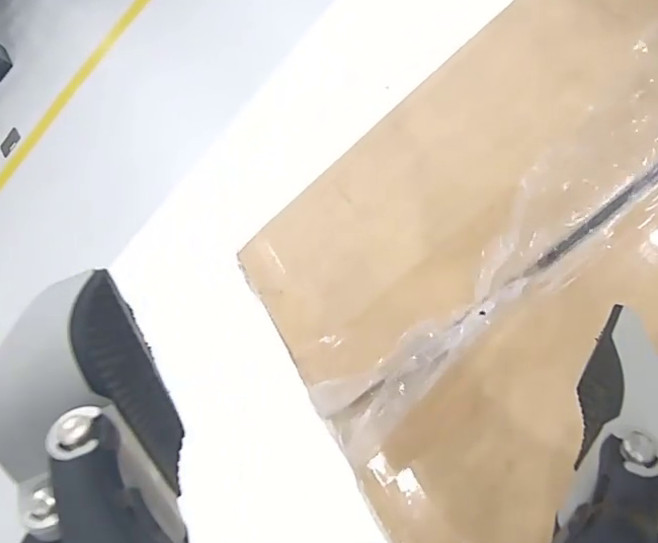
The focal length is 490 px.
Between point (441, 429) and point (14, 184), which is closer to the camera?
point (441, 429)

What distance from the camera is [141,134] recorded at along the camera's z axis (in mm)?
1781

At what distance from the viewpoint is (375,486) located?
0.21 m

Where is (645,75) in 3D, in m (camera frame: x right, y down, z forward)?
(0.143, -0.089, 0.206)

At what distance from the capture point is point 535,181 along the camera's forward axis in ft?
0.71

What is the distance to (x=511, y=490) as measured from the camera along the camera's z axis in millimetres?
181

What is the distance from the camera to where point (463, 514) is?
0.612ft

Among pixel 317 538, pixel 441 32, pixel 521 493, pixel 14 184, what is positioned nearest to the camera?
pixel 521 493

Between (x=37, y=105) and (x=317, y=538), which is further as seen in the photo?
(x=37, y=105)

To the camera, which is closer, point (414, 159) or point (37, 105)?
point (414, 159)

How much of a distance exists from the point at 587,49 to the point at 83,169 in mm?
1983

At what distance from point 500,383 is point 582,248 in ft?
0.22

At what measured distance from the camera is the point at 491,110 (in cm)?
24.0

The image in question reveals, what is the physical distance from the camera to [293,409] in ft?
1.41

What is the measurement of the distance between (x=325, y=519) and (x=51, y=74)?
2.52 meters

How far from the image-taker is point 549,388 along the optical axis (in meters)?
0.19

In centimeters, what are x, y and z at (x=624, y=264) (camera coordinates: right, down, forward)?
(12.0, -0.3, 18.6)

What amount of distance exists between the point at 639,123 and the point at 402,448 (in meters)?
0.18

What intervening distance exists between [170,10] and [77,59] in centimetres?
54.2

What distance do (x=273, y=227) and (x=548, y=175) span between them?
0.492 feet

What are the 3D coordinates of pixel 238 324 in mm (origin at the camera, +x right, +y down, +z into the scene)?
(-89, 53, 488)

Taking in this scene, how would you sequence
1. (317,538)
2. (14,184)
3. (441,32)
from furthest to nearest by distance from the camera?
1. (14,184)
2. (441,32)
3. (317,538)

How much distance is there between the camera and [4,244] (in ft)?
6.53
